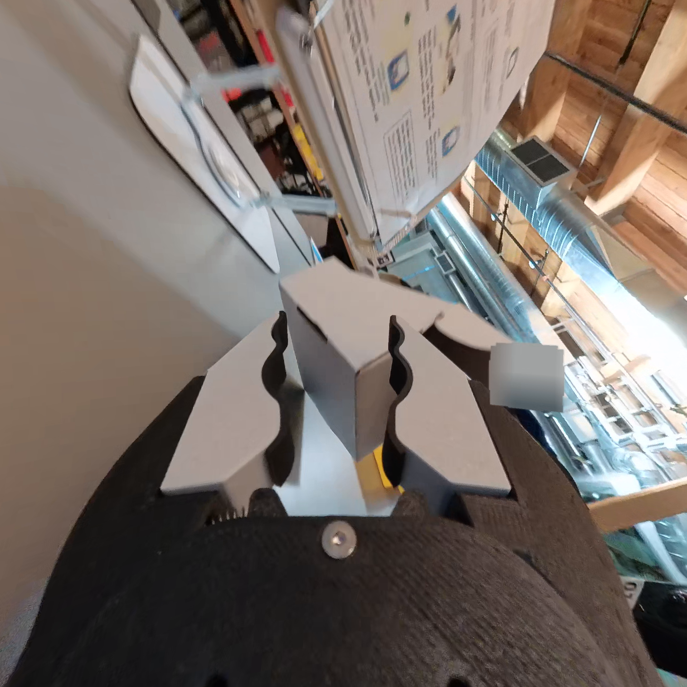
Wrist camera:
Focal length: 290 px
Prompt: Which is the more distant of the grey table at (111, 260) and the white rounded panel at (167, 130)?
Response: The white rounded panel.

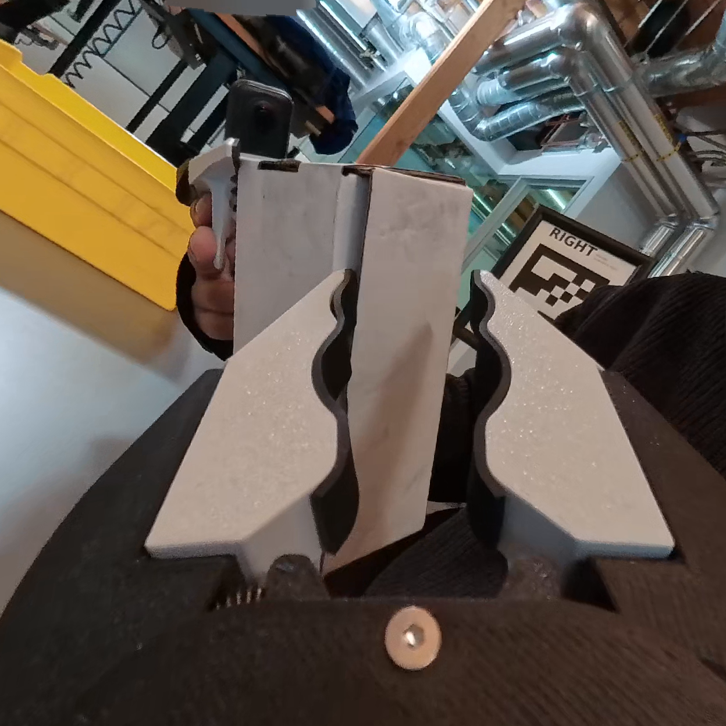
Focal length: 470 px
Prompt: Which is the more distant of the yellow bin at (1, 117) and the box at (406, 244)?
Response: The yellow bin.

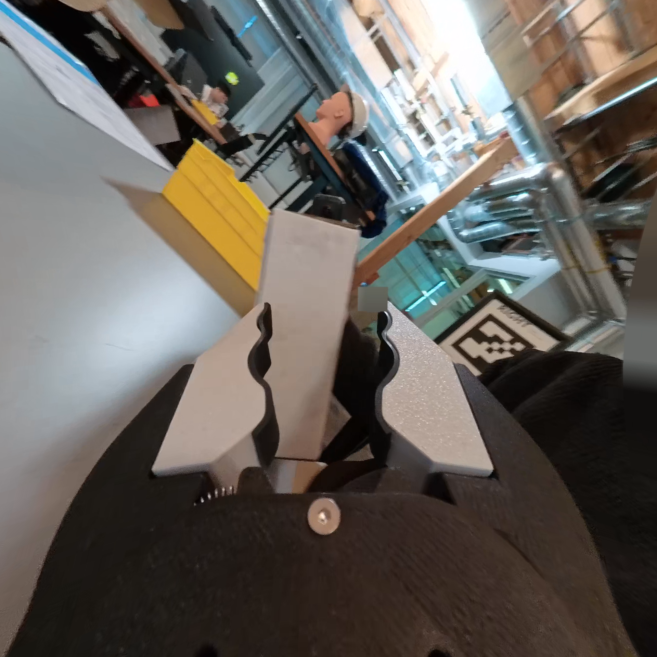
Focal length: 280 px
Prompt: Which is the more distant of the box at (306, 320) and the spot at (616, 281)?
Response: The spot at (616, 281).

